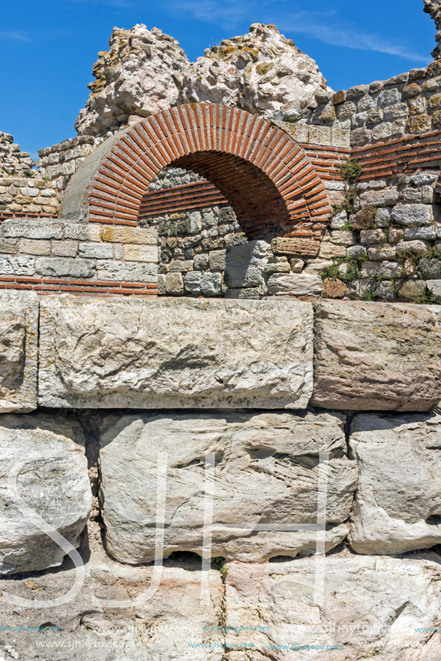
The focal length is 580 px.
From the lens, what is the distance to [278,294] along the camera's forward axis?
7109 millimetres

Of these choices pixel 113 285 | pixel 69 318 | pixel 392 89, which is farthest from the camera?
pixel 392 89

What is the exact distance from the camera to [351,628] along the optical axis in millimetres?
2059

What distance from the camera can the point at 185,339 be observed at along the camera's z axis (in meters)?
1.99

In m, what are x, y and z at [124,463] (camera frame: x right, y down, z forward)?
(-0.33, 0.46, 2.02)

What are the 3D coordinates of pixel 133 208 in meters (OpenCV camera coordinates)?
(-0.95, -1.34, 6.42)

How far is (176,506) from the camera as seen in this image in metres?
2.02

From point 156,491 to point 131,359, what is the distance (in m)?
0.47

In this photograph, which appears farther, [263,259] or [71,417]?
[263,259]

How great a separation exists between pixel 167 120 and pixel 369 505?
551 centimetres

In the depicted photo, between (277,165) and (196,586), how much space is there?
5.83 metres

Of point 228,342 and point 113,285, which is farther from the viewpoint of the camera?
point 113,285

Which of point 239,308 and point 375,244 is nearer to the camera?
point 239,308

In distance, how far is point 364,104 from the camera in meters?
7.20

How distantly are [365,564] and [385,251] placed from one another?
5203 millimetres

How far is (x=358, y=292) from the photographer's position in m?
7.13

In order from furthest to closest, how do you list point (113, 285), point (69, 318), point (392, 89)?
point (392, 89), point (113, 285), point (69, 318)

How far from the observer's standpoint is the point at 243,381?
2074mm

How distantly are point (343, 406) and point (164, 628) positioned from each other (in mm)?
1013

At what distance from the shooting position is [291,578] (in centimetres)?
213

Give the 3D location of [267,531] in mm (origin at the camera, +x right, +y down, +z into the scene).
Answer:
(172, 738, 2137)

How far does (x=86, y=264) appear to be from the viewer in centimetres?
561

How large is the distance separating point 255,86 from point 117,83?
232 centimetres
